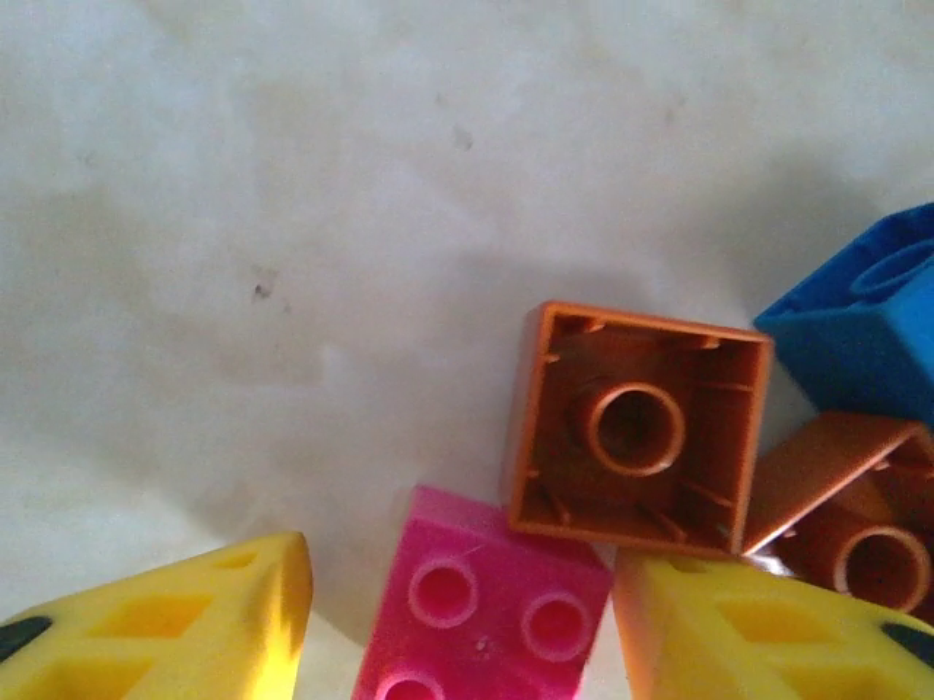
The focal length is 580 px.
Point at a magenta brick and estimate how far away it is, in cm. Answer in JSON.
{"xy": [491, 611], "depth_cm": 7.6}
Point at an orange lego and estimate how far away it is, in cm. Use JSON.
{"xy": [634, 430], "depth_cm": 8.9}
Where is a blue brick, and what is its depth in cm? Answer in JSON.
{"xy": [851, 328], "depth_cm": 7.8}
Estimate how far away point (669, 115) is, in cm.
10.2
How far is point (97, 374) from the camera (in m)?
0.101
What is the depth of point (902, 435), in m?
0.080
